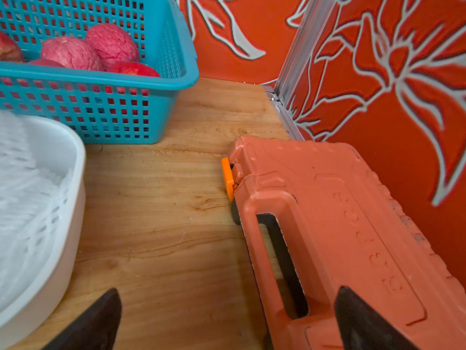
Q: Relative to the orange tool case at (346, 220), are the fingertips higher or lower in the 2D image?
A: Lower.
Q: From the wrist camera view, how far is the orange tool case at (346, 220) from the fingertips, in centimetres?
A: 17.2 centimetres.
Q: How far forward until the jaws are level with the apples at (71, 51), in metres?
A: 0.236 metres.
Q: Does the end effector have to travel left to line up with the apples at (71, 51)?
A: Yes.
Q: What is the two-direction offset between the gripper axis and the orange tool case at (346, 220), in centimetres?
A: Right by 11.6 centimetres, down by 5.0 centimetres.
